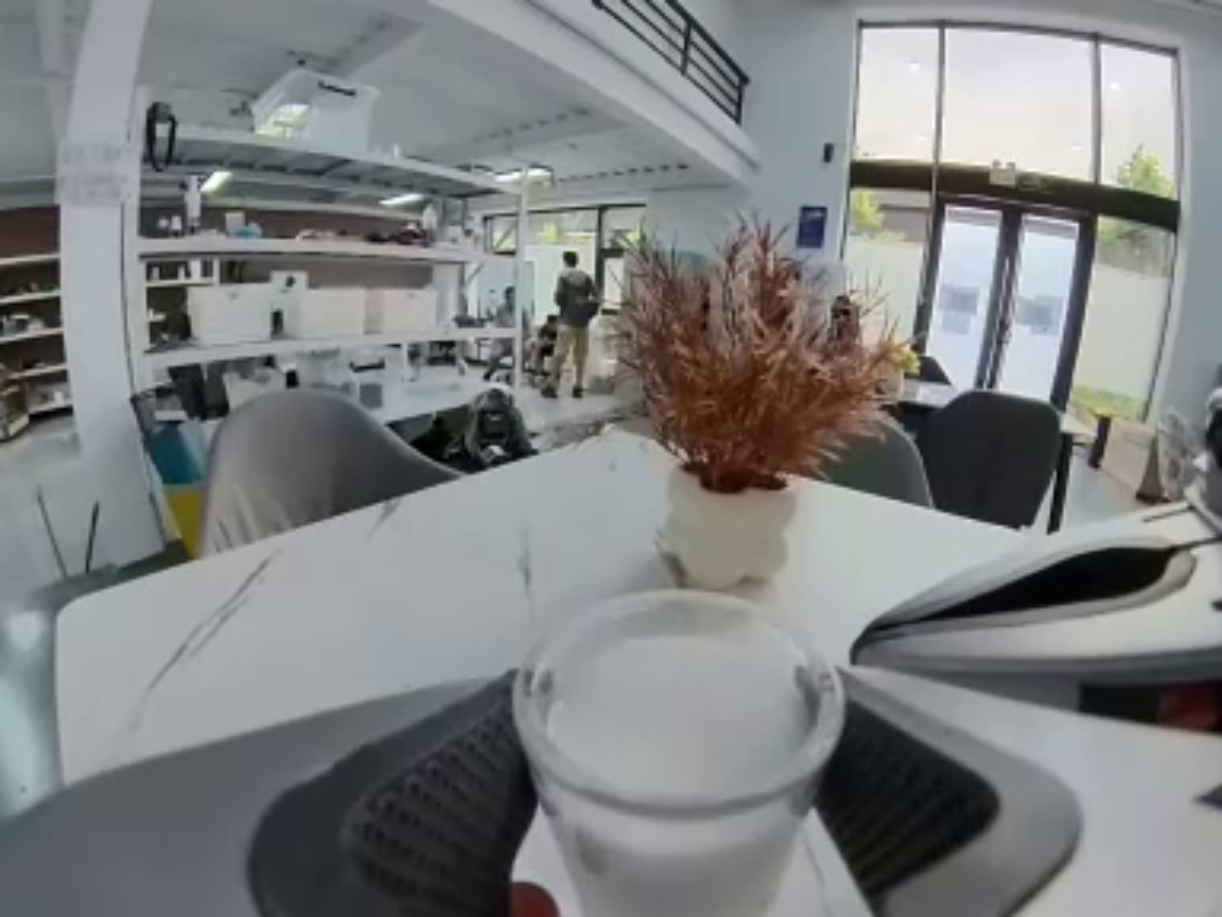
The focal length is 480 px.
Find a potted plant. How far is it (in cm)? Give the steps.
Location: (752, 367)
Opposite edges: (653, 424), (892, 368)
Size in pixels = √((892 - 653)² + (424 - 368)²) = 245 px
True size ≈ 16.9 cm
Distance from the camera = focal length × true size / size in pixels = 480 × 16.9 / 245 = 33.1 cm
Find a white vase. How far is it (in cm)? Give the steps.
Location: (723, 542)
Opposite edges: (668, 524), (783, 545)
Size in pixels = √((783 - 668)² + (545 - 524)²) = 117 px
True size ≈ 9.4 cm
Distance from the camera = focal length × true size / size in pixels = 480 × 9.4 / 117 = 38.6 cm
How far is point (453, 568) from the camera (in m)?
0.36
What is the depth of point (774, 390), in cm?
30.6
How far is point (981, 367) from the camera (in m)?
4.03
